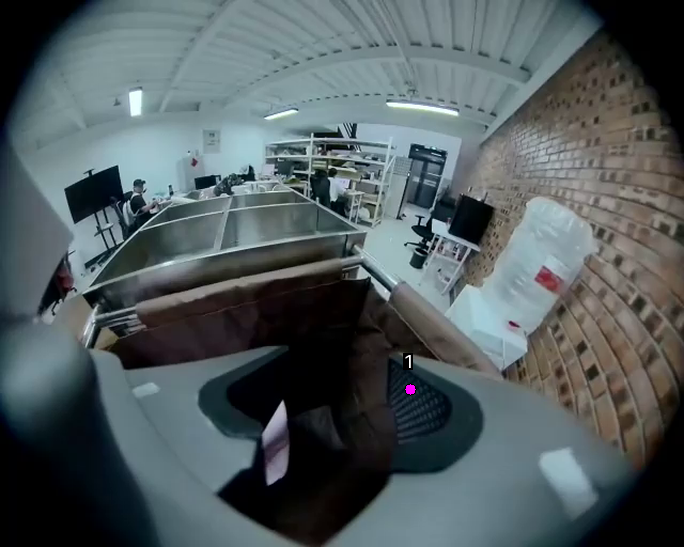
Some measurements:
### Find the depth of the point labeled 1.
76 millimeters.

